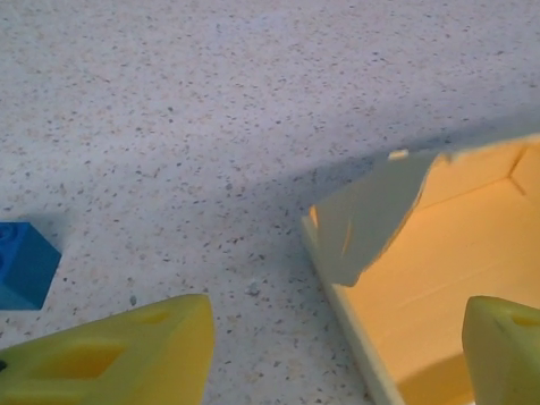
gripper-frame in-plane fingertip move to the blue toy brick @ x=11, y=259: Left: 154 mm; down: 64 mm
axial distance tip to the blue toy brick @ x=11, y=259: 91 mm
